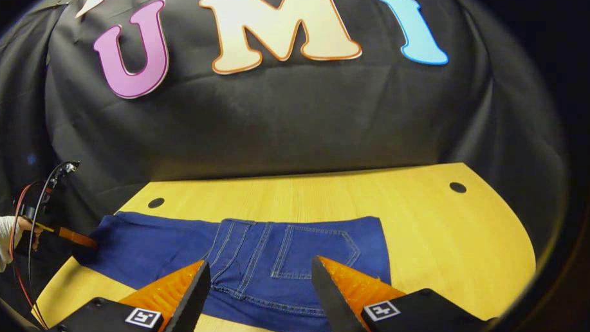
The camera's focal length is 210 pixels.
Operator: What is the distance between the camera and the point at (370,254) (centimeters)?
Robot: 26.2cm or so.
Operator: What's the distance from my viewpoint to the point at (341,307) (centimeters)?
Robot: It's about 7.9cm away.
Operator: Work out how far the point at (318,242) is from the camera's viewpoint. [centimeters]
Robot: About 30.2cm.
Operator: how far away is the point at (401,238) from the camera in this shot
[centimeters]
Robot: It's roughly 31.5cm from the lens.
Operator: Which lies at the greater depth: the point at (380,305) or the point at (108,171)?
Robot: That would be the point at (108,171).
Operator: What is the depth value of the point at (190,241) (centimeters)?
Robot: 32.2cm.
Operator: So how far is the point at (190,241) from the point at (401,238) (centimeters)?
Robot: Best guess: 38.8cm.
